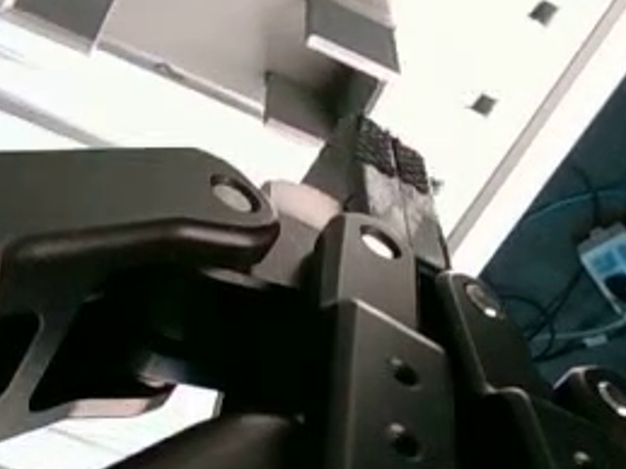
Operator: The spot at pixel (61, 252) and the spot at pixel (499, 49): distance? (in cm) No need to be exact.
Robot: 29 cm.
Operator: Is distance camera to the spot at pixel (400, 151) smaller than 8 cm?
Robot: No.
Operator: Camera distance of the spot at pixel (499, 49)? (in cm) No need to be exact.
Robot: 36 cm.
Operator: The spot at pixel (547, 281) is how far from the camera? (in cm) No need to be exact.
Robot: 145 cm.
